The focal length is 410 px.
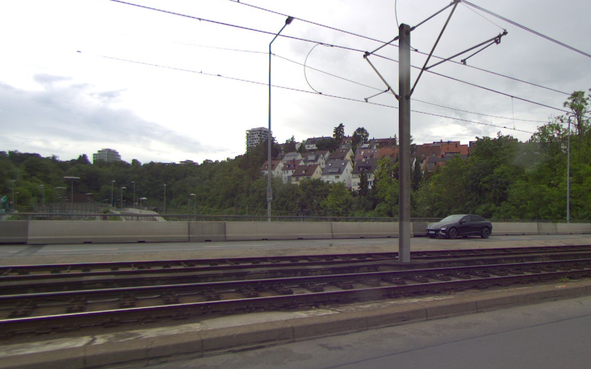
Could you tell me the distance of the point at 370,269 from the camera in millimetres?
8973

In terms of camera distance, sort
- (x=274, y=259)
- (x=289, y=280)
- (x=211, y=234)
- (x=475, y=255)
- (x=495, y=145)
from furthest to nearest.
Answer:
(x=495, y=145) → (x=211, y=234) → (x=475, y=255) → (x=274, y=259) → (x=289, y=280)

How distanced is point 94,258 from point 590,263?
14.0 metres

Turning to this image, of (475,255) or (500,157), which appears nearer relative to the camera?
(475,255)

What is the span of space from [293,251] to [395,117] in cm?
522

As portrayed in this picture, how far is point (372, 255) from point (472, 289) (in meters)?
4.51

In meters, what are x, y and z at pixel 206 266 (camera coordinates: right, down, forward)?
(-2.08, 1.87, 9.80)

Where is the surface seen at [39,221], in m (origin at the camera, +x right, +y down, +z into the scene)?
(-10.03, 1.45, 17.18)

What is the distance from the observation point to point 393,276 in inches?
348

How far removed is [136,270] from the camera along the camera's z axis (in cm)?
923

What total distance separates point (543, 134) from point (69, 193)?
62784mm

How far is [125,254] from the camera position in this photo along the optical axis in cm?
1143

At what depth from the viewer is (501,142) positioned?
60.3 m

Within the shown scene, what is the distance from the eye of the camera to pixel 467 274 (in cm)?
933

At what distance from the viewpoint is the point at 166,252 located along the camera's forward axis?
11850mm

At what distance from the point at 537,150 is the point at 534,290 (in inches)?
2465

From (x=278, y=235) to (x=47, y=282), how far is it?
14.1 meters

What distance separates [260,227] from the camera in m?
21.1

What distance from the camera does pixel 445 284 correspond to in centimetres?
772

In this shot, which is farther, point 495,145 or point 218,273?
point 495,145

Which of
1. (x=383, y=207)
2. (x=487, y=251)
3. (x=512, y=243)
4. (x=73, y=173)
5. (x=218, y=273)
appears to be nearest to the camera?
(x=218, y=273)

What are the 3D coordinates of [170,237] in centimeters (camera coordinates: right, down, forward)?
(-564, 236, 1912)

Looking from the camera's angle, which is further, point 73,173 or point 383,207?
point 383,207
